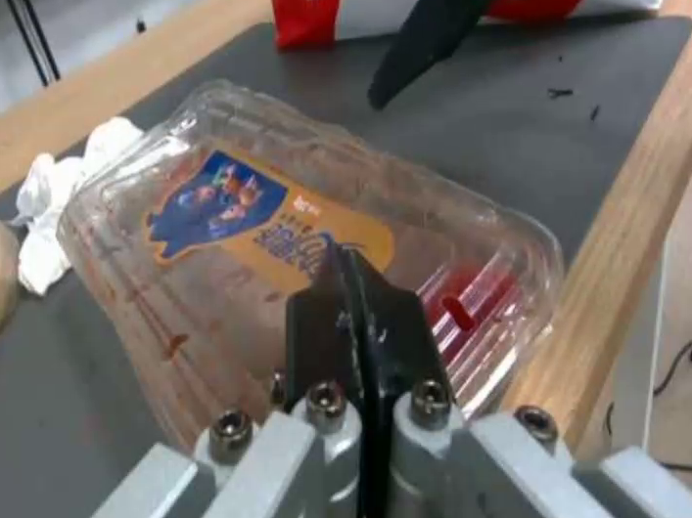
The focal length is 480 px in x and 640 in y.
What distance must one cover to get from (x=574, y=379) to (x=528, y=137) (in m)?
0.119

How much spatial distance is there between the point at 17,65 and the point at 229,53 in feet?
8.642

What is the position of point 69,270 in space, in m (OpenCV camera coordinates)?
(-0.151, 0.004, 0.246)

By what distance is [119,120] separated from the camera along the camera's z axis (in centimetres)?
33.5

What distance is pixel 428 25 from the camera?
19.2cm

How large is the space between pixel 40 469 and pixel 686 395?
117.5cm

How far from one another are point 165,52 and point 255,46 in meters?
0.142

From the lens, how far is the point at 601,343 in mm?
157

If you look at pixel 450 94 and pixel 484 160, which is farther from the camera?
pixel 450 94

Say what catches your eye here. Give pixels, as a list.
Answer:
- clamshell tray (303, 252)

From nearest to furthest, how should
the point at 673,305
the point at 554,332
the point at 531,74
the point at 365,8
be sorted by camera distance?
the point at 554,332, the point at 531,74, the point at 365,8, the point at 673,305

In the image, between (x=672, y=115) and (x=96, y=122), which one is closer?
(x=672, y=115)

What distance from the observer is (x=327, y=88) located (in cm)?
34.6

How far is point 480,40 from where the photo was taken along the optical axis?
338 mm

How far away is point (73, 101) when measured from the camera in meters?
0.497

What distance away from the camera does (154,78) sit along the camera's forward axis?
0.480 meters

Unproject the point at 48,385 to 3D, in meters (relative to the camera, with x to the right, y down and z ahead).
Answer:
(-0.127, 0.040, 0.189)

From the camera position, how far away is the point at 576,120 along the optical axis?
0.244 meters
